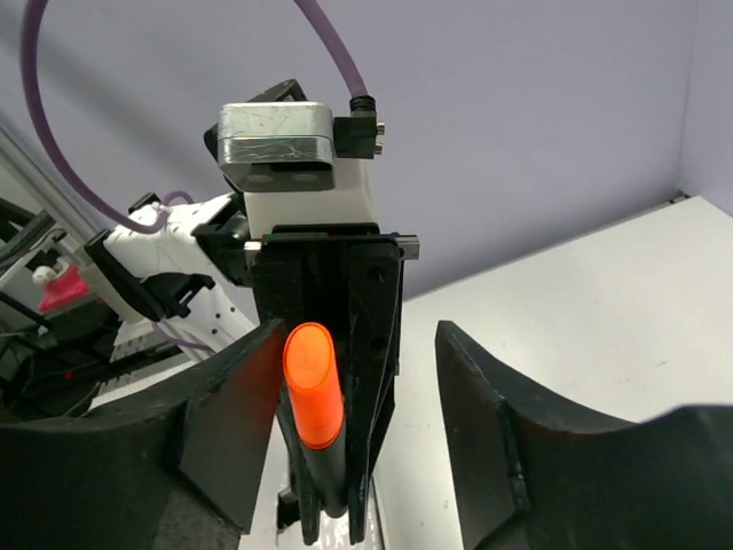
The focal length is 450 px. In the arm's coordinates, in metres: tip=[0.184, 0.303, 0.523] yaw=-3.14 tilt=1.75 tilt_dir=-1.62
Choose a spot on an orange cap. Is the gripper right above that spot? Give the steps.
Orange cap: at (309, 355)
Spot straight below the gripper: below the picture
Offset right in the picture ≈ -0.012 m
Offset up in the picture ≈ -0.015 m (measured in the arm's xy plane; from this camera angle, the point appears above the landing spot)
Picture right, in the arm's axes = (cos(yaw), sin(yaw)) = (cos(-3.14), sin(-3.14)) = (-1.000, -0.002)
Picture up, in the arm's axes = (-sin(yaw), cos(yaw)) = (0.002, -1.000)
Move = offset right × picture right + offset up × picture up = -0.012 × (-1.000, -0.002) + (-0.015) × (0.002, -1.000) = (0.012, 0.015) m
New position = tip + move = (0.184, 0.303) + (0.012, 0.015) = (0.196, 0.318) m
Distance to move = √(0.012² + 0.015²) = 0.019 m
Lined up (within 0.02 m)? 0.019 < 0.02, so yes
